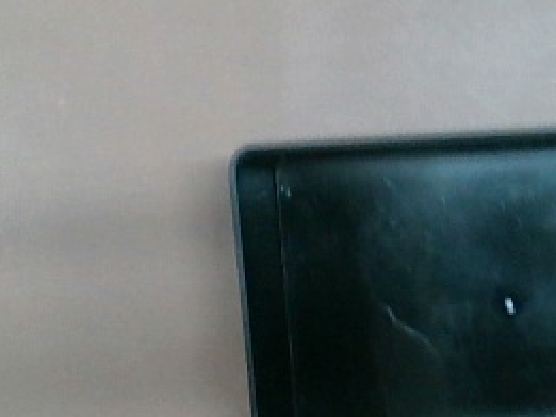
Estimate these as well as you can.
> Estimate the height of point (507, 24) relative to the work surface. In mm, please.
0
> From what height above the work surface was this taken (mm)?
551
